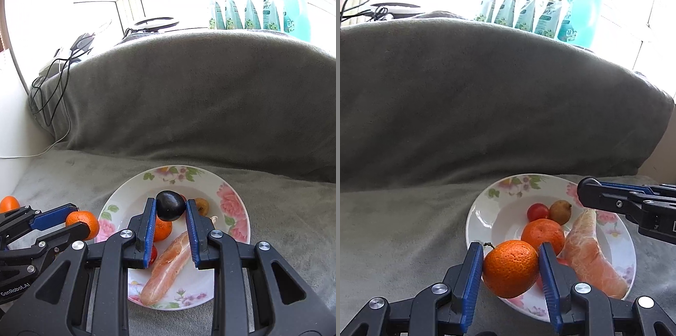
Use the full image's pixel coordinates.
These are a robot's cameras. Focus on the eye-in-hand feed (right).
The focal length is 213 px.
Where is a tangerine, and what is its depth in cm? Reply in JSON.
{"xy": [510, 267], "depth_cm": 10.8}
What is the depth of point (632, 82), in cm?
26.7
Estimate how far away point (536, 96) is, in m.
0.247
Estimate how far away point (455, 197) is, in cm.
24.3
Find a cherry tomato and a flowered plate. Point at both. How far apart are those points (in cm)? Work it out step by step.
Cherry tomato: at (538, 210), depth ≈ 22.7 cm
Flowered plate: at (480, 212), depth ≈ 20.4 cm
Offset in the image plane ≈ 5.8 cm
Depth offset = 22.7 - 20.4 = 2.3 cm
Distance = sqrt(offset in the image plane^2 + depth offset^2) = sqrt(5.8^2 + 2.3^2) = 6.2 cm
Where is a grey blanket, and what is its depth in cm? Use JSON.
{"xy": [342, 240], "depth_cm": 16.1}
